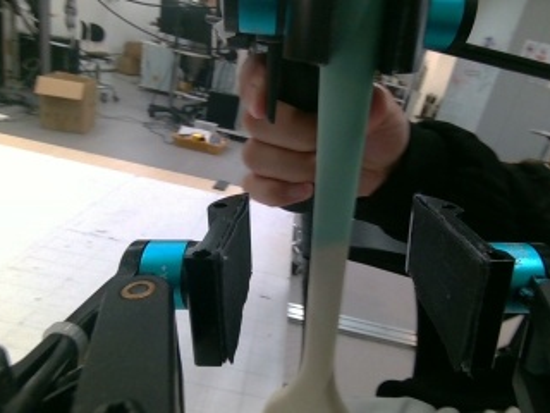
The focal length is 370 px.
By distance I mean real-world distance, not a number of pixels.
What's the straight distance from the point at (x=24, y=98) over to the point at (x=446, y=178)?

3.73 m

Identify the one closer to the camera: the point at (x=138, y=135) or the point at (x=167, y=121).

the point at (x=138, y=135)

When you look at this photo, can you tell me which of the two, the point at (x=43, y=186) or the point at (x=26, y=23), is positioned farther away from the camera that took it?

the point at (x=26, y=23)

Quick one: the point at (x=24, y=98) or the point at (x=446, y=178), which is farther out from the camera?

the point at (x=24, y=98)

distance from camera to the point at (x=66, y=188)?

0.49 m

I'd like to know the distance between the point at (x=26, y=23) and the point at (x=167, y=121).

1.33 m

